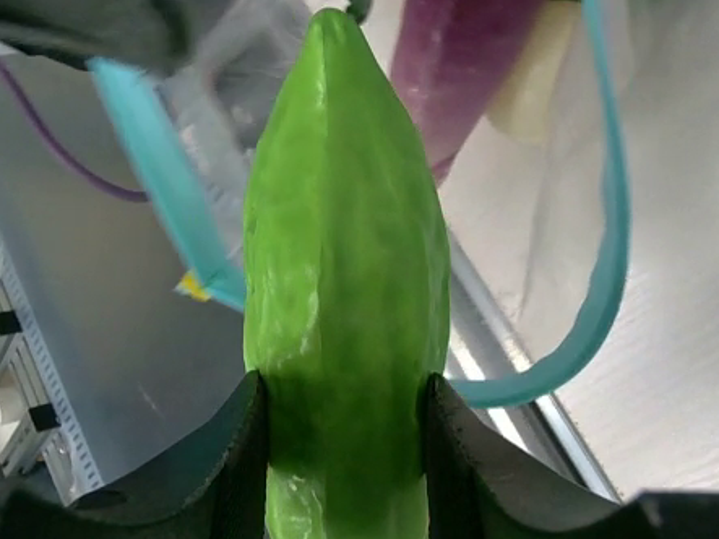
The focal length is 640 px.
**how much further is pixel 633,41 than pixel 159,73 from the cam
(Unit: cm)**
12.7

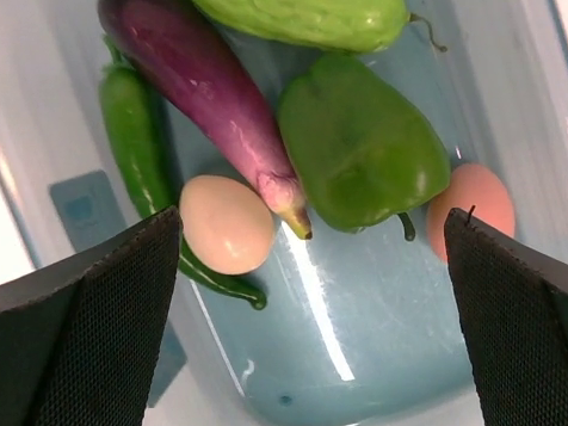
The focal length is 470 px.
**how much further is pixel 234,387 than pixel 375,124 from the cam
(Unit: cm)**
10.5

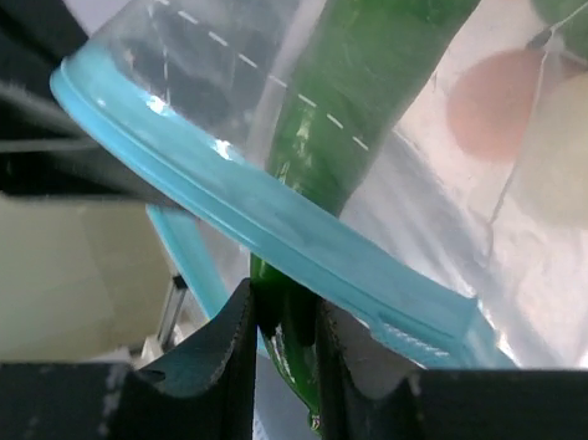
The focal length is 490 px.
**how much further is pixel 510,3 than pixel 238,211 from the cam
(Unit: cm)**
14.7

